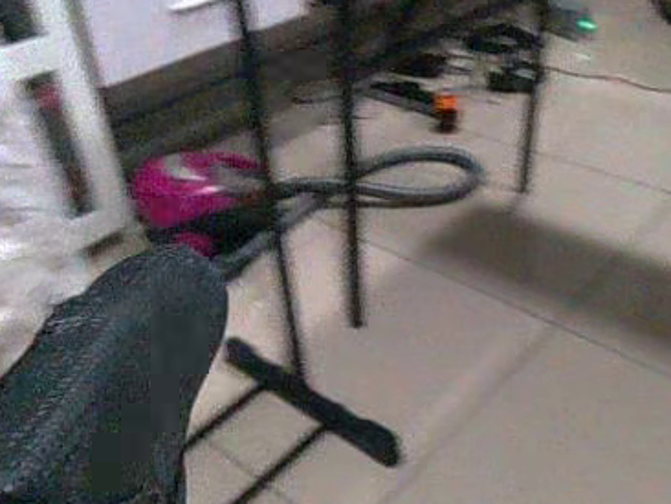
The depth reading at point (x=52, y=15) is 1.2m.
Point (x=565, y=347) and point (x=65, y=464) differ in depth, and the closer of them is point (x=65, y=464).
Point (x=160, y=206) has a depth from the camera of 1.3m.
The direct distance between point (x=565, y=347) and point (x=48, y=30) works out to 1.0m.
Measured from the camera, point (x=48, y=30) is 1.2m away.
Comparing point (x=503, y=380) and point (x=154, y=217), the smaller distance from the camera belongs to point (x=503, y=380).
